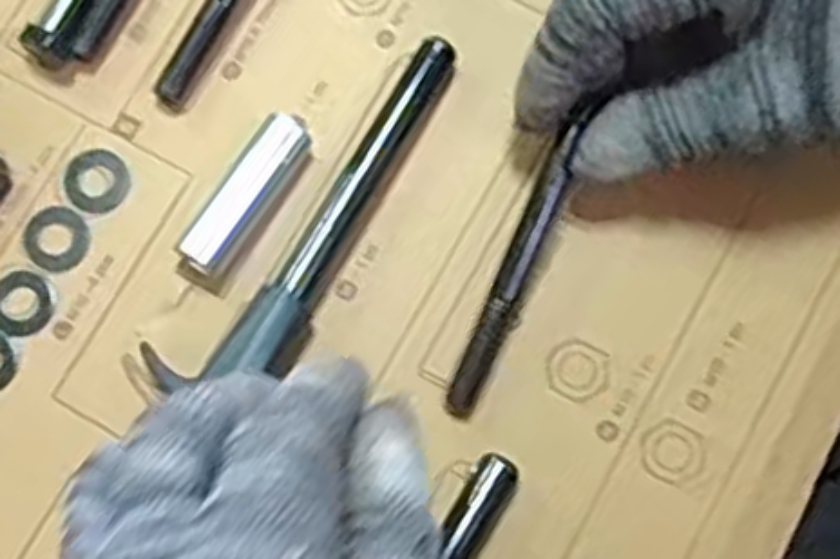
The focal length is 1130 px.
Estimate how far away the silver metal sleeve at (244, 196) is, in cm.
32.7
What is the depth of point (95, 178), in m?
0.335
